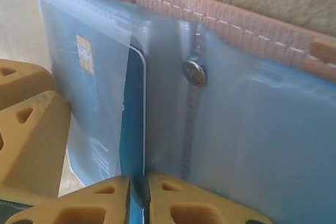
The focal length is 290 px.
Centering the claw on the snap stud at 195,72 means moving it 1.2 centimeters right and 4.5 centimeters up.
